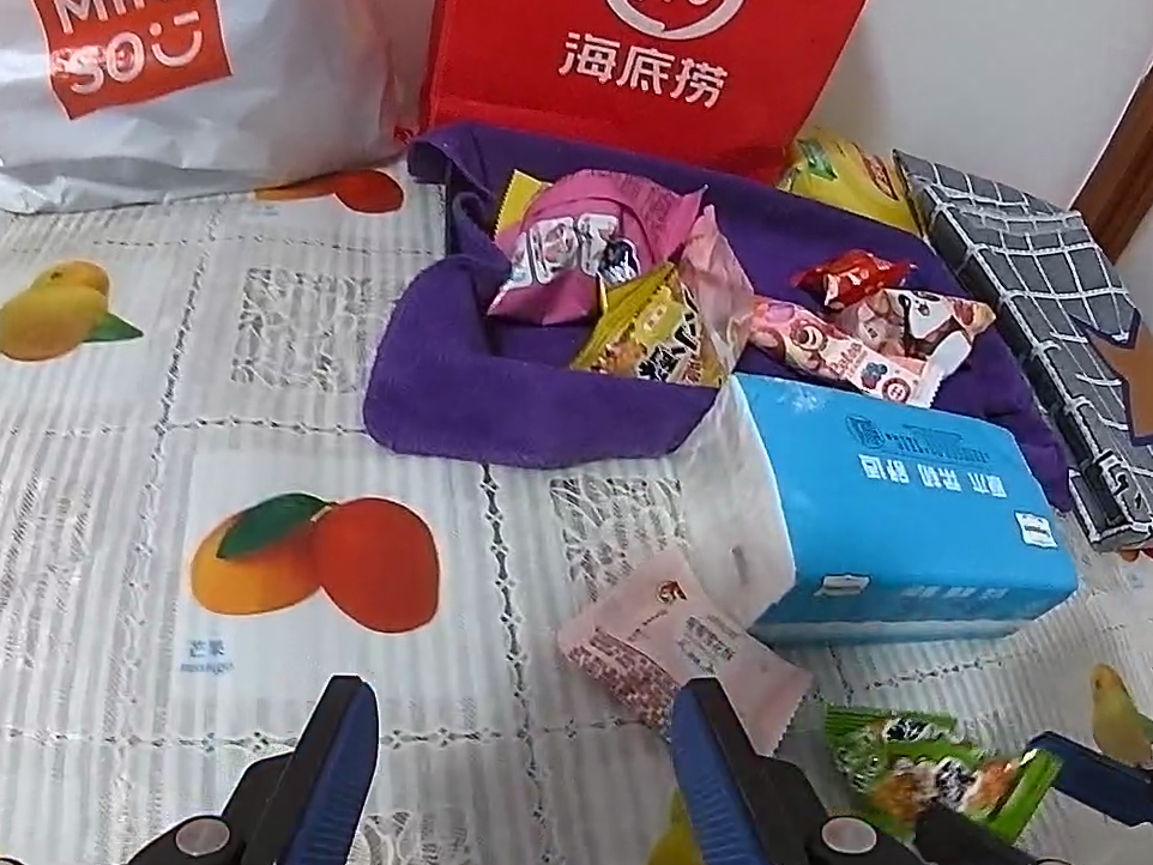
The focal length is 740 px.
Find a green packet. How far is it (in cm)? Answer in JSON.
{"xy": [899, 760], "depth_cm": 19.6}
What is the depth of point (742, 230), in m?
0.422
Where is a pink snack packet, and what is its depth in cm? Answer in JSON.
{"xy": [593, 229], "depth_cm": 29.2}
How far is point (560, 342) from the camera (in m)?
0.320
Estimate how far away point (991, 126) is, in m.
0.513
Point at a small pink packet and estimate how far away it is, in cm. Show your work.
Location: (653, 635)
Endpoints: (641, 717), (731, 620)
Apparent size = sqrt((731 - 641)^2 + (717 - 620)^2) = 132 px
Actual size ≈ 4.3 cm
Depth = focal length * actual size / apparent size = 740 * 4.3 / 132 = 24.1 cm
